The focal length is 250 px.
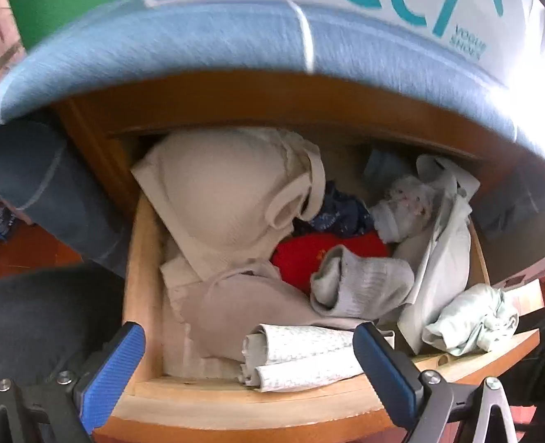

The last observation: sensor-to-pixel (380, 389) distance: 8.3 cm
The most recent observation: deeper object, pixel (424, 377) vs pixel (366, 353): pixel (366, 353)
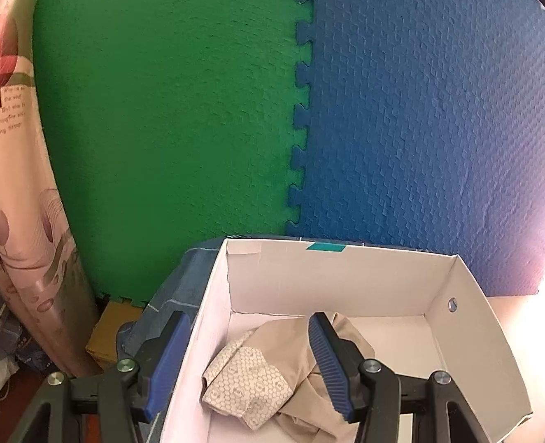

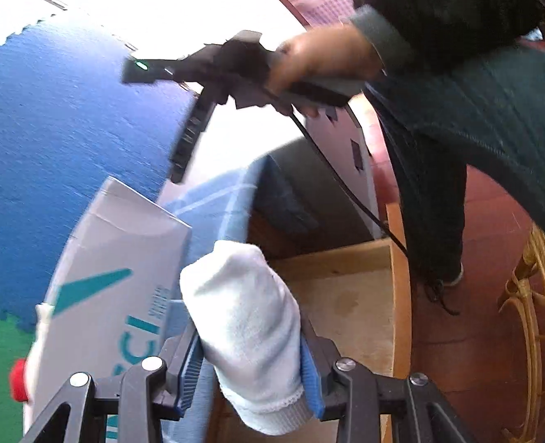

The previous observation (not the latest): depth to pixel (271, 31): 31.5 cm
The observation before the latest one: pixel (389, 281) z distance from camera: 28.9 cm
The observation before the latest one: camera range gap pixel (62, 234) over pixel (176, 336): 33.9 cm
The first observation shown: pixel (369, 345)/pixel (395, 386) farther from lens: pixel (369, 345)
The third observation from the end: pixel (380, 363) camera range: 8.6 cm
